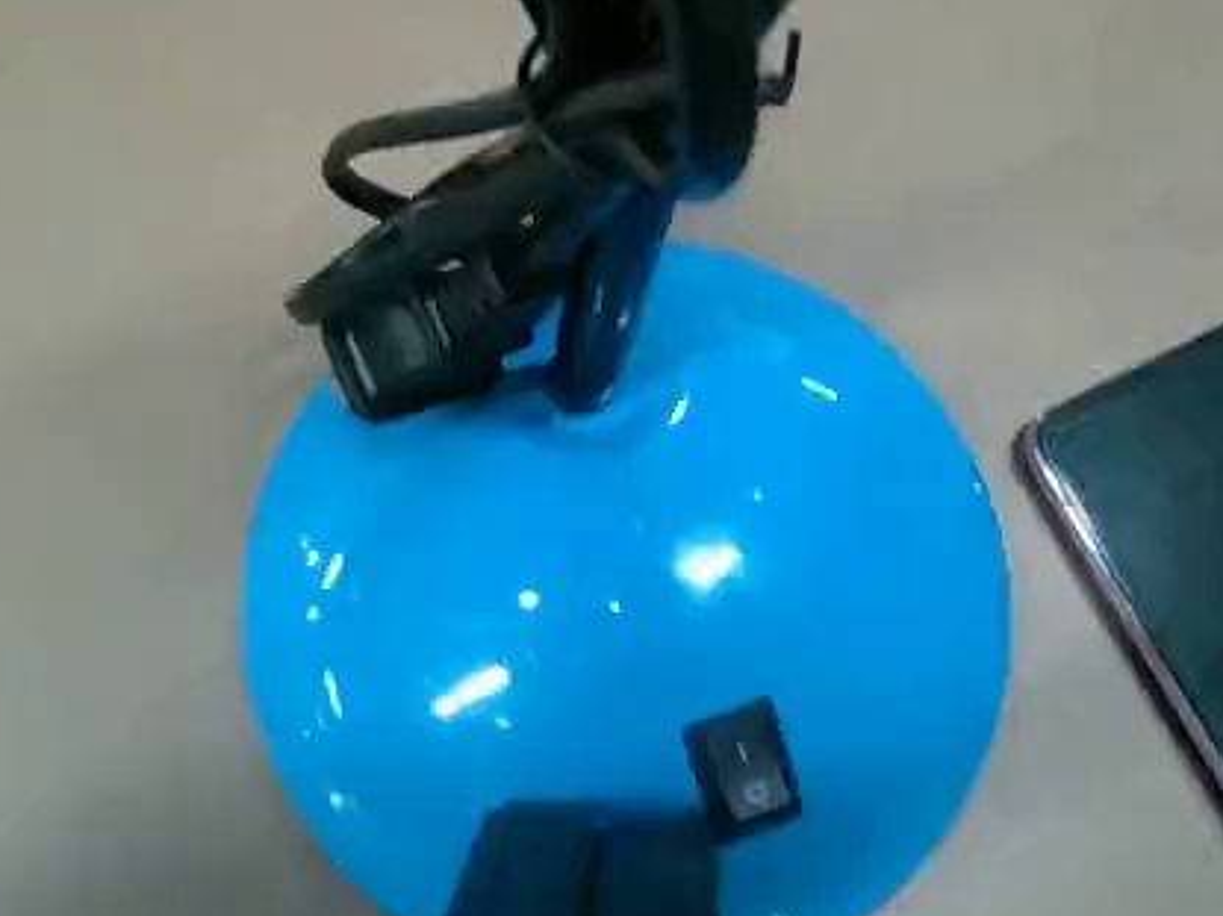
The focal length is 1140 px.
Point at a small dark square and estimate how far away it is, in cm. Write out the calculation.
Pixel: (735, 749)
Opposite edges: (726, 715), (760, 828)
Apparent span = √((760 - 726)² + (828 - 715)²) = 118 px
Actual span ≈ 1.8 cm
Distance = focal length × actual span / apparent span = 1140 × 1.8 / 118 = 17.4 cm
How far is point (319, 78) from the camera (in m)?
0.234
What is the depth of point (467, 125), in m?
0.136
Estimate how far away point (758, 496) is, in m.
0.213
